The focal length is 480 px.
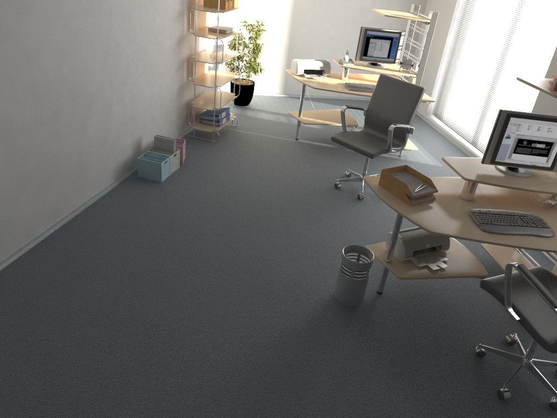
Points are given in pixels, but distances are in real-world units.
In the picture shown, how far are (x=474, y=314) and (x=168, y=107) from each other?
11.5 feet

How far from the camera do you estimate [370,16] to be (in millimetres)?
6881

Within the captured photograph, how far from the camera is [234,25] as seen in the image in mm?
6619

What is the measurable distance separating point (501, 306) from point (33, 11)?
3684 mm

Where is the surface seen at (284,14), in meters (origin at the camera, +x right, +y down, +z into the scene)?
(0.08, -2.68, 6.66)

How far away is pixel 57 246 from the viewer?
3489 millimetres

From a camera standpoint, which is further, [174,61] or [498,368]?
[174,61]

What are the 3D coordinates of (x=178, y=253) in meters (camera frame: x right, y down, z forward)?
(-0.74, 0.33, 3.57)

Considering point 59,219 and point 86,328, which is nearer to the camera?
point 86,328

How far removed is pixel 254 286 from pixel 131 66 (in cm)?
226

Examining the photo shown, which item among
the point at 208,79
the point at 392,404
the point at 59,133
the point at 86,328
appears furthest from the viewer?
the point at 208,79

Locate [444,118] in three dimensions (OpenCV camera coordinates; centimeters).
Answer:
(227, -124, 658)

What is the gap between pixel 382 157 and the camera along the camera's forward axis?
559 centimetres

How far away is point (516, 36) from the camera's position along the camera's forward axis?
519 centimetres

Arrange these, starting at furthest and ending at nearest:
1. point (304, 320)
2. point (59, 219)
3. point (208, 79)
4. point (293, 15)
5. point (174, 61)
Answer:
point (293, 15) > point (208, 79) > point (174, 61) > point (59, 219) > point (304, 320)

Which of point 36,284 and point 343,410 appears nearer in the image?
point 343,410

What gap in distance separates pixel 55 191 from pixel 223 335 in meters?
1.75

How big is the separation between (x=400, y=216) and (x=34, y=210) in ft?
8.32

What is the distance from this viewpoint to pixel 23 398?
2.40 metres

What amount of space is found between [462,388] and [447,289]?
0.91 m

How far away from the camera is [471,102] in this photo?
19.6 feet

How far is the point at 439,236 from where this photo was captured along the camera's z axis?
338 centimetres

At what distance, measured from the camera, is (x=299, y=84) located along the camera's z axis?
7.20 meters
